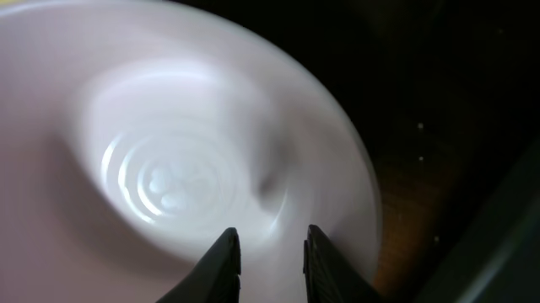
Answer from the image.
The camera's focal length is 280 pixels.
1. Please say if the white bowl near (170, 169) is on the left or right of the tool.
Left
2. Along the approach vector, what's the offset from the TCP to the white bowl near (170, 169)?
0.035 metres
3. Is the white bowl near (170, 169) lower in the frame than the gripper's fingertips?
No
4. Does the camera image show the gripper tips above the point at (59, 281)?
Yes
